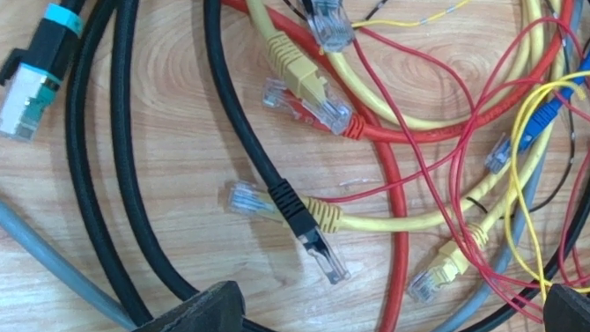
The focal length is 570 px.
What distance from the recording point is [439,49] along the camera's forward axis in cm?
26.8

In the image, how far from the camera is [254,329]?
0.681ft

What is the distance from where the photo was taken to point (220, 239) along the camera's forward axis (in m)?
0.228

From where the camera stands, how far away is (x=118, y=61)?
197 millimetres

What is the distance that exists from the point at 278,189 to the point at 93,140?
67mm

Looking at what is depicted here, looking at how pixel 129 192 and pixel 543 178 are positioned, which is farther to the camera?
pixel 543 178

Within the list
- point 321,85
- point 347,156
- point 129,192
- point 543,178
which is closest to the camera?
point 129,192

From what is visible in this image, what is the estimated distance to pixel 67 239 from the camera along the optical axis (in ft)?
0.701

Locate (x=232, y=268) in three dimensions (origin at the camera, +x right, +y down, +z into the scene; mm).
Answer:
(-23, 40, 228)

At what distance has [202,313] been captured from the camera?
122 mm

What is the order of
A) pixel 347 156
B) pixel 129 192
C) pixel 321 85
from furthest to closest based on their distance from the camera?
pixel 347 156
pixel 321 85
pixel 129 192

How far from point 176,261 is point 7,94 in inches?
3.02

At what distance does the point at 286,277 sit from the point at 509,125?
13.3cm

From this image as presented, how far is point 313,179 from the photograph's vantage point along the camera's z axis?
24.2 cm

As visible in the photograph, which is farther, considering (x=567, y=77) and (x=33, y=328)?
(x=567, y=77)

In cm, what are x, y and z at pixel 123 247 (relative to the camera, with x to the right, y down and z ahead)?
(-6.1, 3.0, 21.9)

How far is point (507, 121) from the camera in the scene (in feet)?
0.896

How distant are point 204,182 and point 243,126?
27 millimetres

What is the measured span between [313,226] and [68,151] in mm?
85

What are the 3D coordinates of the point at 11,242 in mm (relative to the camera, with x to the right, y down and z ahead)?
(-94, 27, 209)

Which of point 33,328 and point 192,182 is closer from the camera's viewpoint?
point 33,328

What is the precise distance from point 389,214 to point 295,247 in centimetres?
4.5

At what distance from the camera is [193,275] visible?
0.224m
